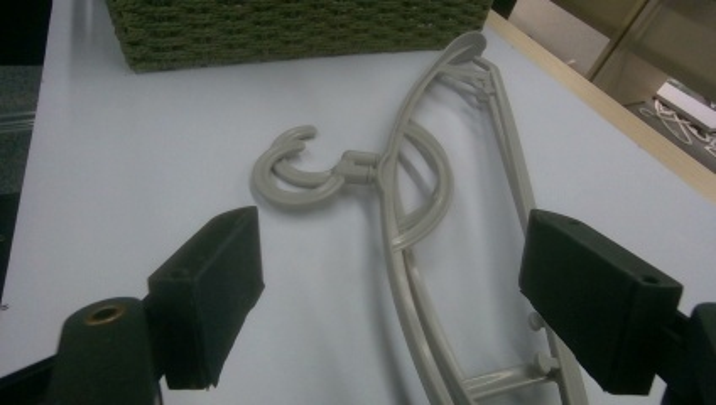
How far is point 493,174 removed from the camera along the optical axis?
0.297 meters

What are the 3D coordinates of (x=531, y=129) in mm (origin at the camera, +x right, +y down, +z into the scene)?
(166, -70, 349)

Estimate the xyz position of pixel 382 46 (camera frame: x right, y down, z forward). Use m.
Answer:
(0.027, -0.167, 0.392)

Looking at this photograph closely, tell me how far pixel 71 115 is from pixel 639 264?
34.0cm

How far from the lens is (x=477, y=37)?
373mm

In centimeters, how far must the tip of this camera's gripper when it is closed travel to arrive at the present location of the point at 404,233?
11.2

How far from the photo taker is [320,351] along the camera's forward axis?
0.186 metres

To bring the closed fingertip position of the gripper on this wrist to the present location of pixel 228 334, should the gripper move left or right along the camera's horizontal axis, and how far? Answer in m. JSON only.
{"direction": "left", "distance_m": 0.036}

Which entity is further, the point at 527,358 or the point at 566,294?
the point at 527,358

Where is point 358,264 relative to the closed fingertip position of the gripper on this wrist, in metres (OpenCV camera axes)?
(-0.008, 0.031, 0.111)

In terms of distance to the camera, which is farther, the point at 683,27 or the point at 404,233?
the point at 683,27

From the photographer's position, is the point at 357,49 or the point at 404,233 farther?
the point at 357,49

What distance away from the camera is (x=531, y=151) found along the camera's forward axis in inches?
12.84

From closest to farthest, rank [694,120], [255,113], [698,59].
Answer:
1. [255,113]
2. [698,59]
3. [694,120]

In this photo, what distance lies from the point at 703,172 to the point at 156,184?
0.509 m

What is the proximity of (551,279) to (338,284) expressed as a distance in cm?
13.9

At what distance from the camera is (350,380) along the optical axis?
0.178 m

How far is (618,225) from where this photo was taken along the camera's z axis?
0.918ft

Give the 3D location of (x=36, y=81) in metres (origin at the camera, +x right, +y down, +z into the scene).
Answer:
(-1.077, -0.405, 1.223)

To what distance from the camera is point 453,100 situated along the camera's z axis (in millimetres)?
361

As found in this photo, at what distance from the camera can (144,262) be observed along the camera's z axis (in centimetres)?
20.3

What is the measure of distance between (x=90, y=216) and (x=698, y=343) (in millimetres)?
266

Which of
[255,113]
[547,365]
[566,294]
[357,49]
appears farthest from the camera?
[357,49]

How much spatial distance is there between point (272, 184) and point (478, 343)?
0.526 ft

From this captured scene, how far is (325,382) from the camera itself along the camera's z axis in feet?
0.579

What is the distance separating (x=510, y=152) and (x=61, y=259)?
1.024 ft

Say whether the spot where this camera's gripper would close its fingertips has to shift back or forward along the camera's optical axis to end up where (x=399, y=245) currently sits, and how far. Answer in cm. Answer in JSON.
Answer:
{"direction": "forward", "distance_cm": 10.1}
